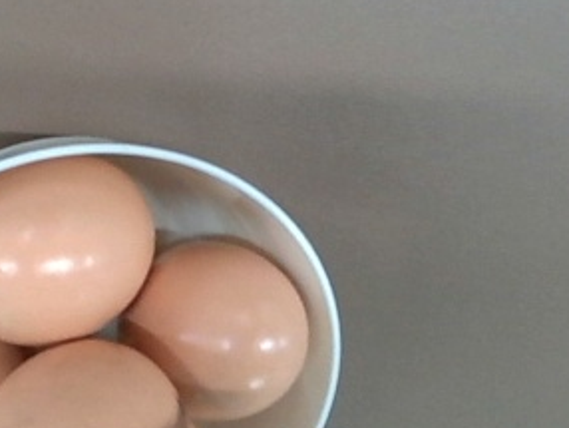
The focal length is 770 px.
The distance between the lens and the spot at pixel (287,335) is 172 millimeters.
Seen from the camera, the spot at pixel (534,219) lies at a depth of 258 millimeters.
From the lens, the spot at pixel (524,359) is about 278 millimeters away.
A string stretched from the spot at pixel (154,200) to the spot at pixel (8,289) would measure 53 millimeters.
